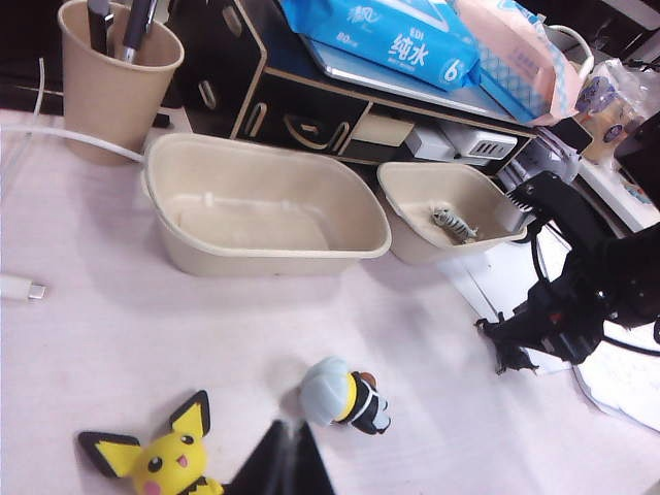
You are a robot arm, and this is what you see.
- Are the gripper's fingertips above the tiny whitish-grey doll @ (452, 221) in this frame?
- No.
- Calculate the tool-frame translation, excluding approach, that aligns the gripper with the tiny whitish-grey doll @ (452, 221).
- 12.7 cm right, 13.9 cm down.
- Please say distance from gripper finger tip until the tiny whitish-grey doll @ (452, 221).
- 43.5 cm.
